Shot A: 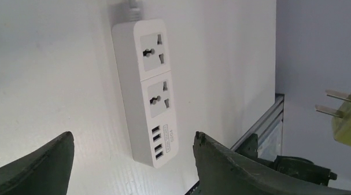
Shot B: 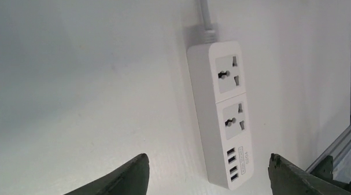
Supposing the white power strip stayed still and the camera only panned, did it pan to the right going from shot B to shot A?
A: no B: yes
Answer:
B: yes
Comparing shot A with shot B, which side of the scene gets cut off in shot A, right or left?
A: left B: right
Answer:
A: left
